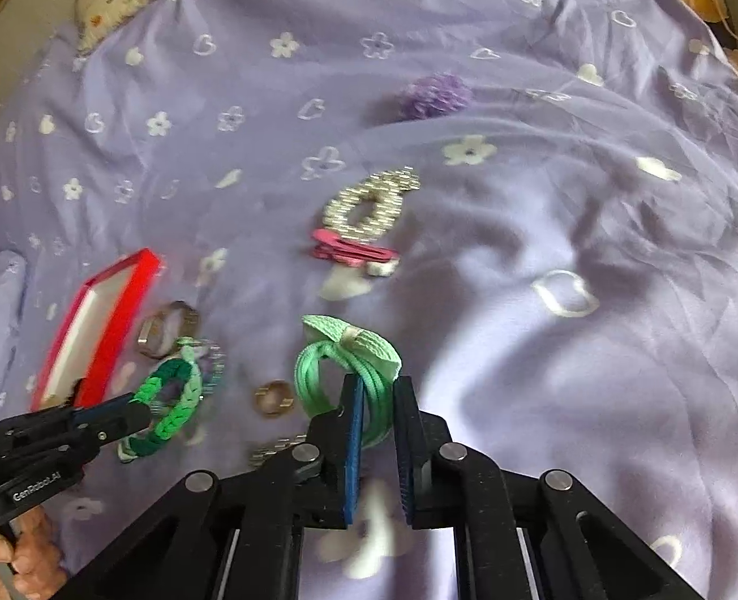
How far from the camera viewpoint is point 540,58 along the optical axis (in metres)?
0.34

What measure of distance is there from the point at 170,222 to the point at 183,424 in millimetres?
319

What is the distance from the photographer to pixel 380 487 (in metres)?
0.13

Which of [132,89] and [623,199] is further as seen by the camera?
[132,89]

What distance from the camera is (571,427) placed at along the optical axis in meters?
0.12

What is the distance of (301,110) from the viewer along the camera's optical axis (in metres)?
0.41

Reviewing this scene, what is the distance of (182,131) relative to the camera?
1.515 feet

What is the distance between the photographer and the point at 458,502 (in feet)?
0.22

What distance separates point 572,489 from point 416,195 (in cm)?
21.7

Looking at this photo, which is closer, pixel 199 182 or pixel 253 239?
pixel 253 239

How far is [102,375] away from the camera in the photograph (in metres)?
0.27

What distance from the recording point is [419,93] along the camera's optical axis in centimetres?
29.6

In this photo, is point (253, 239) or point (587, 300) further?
point (253, 239)

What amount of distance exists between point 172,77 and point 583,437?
2.188ft

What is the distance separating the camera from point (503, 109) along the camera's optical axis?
0.911 ft

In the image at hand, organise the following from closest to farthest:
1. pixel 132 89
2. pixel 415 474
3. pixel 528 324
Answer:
pixel 415 474, pixel 528 324, pixel 132 89

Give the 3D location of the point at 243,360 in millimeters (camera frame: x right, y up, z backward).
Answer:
(-83, -40, -219)

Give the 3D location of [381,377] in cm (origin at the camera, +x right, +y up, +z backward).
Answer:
(0.4, -2.7, -12.0)

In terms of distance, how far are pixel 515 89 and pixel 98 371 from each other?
1.721 feet

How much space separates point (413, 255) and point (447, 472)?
15.5 cm

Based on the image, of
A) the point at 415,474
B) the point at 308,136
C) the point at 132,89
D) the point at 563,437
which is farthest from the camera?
the point at 132,89

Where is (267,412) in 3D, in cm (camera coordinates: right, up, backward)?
(-5.7, -6.4, -18.6)

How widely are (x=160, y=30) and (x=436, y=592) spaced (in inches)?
28.89
